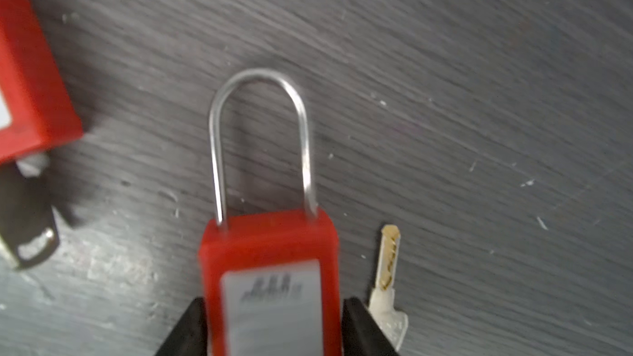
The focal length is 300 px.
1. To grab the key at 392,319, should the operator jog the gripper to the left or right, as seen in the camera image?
Right.
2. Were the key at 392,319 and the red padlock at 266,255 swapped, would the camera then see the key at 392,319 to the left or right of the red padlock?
Left.
